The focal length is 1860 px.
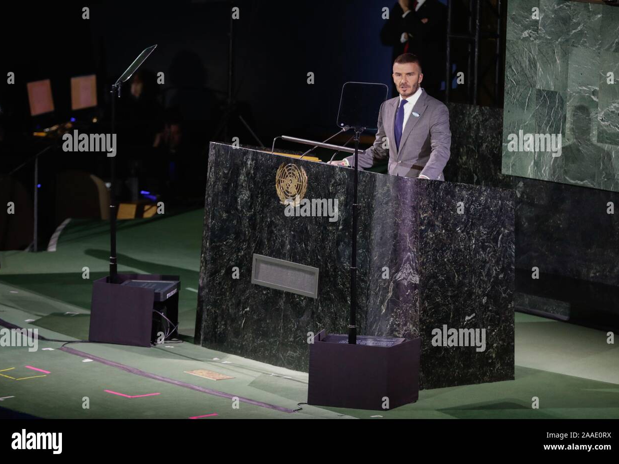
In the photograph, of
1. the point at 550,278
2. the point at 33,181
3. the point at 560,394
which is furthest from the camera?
the point at 33,181

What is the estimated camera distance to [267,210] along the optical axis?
10688 mm

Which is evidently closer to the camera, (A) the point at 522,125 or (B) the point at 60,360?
(B) the point at 60,360

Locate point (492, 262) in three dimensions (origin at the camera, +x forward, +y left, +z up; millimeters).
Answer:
(9960, -980, -163)

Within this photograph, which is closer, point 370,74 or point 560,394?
point 560,394

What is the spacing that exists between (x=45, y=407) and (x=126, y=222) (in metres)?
12.0

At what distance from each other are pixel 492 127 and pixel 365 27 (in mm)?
8645

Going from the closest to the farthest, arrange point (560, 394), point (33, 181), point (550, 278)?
point (560, 394) < point (550, 278) < point (33, 181)

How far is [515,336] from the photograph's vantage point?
12.7 metres

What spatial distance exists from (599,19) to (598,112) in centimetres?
68

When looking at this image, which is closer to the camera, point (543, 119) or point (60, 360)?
point (60, 360)

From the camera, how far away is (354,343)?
8.98 m

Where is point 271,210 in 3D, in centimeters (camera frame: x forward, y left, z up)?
(1064, 22, 13)

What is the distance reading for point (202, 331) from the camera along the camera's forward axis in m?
11.5

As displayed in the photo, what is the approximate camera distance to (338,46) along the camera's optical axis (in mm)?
24078

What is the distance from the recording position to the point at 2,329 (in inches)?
465

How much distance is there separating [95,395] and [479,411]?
1.89 m

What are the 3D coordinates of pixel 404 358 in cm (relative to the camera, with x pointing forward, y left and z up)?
(901, -46, -61)

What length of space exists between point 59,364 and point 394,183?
7.57ft

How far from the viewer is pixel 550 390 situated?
9.98 meters

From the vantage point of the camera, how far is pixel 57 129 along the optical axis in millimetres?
23300

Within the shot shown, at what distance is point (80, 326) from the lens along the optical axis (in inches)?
490

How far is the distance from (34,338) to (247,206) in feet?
5.53
